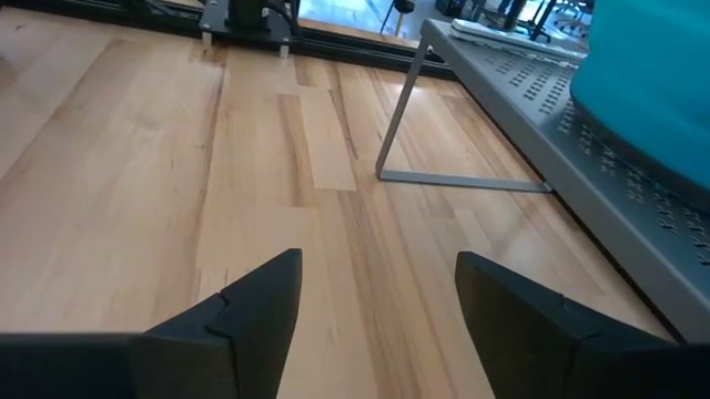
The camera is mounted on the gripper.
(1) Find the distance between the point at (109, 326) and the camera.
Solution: It's about 204 mm away.
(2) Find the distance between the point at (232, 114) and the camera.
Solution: It's about 388 mm away.
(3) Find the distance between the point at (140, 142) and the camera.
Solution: It's about 322 mm away.
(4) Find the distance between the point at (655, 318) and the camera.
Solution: It's about 316 mm away.
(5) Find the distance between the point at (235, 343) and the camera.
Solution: It's about 60 mm away.
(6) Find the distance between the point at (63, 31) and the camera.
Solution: It's about 430 mm away.
